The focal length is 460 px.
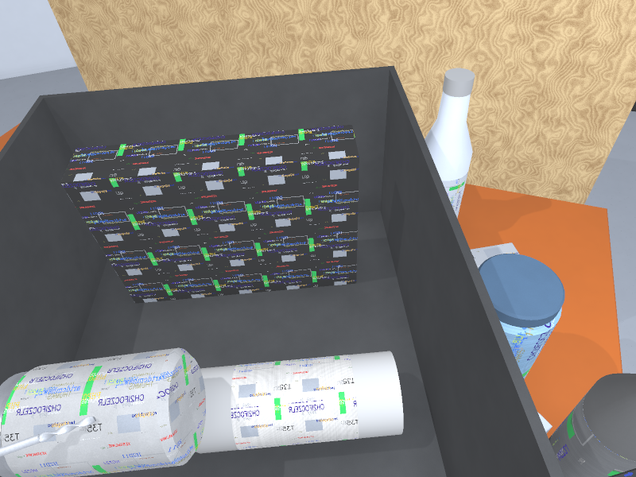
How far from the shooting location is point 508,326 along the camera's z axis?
0.37m

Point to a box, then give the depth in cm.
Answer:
(223,211), 46.8 cm

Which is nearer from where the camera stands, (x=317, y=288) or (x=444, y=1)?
(x=317, y=288)

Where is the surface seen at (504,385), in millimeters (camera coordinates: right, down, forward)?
(108, 86, 264)

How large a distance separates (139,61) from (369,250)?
666 millimetres

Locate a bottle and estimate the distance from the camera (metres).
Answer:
(301,401), 0.400 metres

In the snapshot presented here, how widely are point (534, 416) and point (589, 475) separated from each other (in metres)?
0.20

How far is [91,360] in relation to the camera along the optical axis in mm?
363

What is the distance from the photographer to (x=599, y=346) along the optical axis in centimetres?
50.4

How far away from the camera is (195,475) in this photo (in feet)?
1.41

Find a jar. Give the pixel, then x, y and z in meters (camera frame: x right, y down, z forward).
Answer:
(124, 405), at (-0.136, 0.118, 0.321)

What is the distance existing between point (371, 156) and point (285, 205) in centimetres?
18.2

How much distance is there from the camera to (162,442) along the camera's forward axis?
1.042 feet

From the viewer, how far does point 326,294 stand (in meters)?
0.57

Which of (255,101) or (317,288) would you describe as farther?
(317,288)

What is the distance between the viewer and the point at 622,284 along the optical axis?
1.45 m

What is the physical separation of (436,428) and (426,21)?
575mm

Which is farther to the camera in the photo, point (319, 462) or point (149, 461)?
point (319, 462)

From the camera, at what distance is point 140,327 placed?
0.55m

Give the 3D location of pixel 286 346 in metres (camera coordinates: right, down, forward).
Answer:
(-0.036, 0.123, 0.520)
